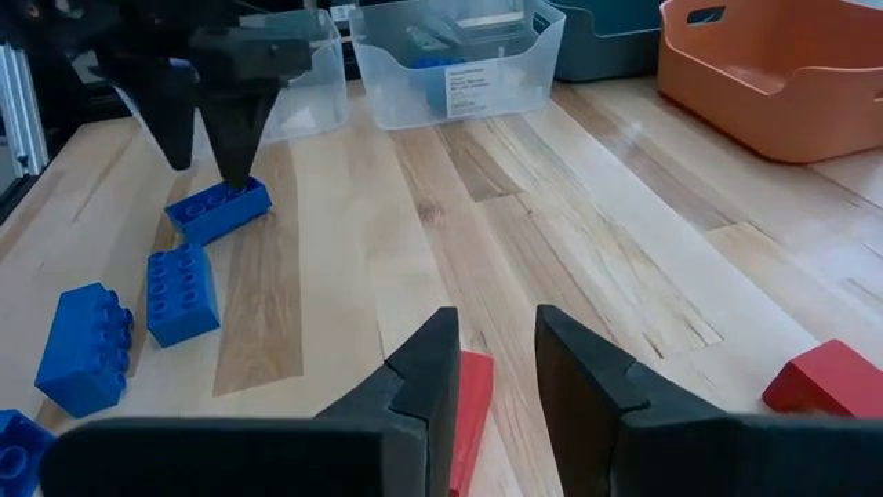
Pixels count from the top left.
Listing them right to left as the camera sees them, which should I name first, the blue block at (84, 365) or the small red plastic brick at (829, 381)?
the small red plastic brick
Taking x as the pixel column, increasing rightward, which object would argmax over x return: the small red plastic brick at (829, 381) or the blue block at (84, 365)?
the small red plastic brick
